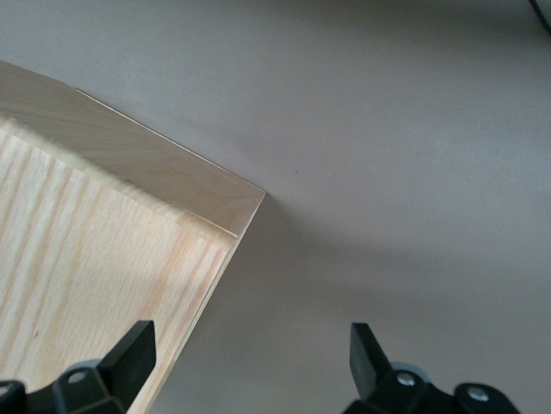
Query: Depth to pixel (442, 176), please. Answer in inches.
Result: 18.1 inches.
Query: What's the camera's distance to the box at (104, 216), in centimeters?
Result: 20.1 centimeters.
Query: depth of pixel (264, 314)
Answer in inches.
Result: 20.2 inches.
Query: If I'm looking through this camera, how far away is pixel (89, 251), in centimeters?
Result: 21.2 centimeters.
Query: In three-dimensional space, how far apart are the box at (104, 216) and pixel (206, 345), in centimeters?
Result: 39.0 centimeters.
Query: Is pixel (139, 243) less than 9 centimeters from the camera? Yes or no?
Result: No.
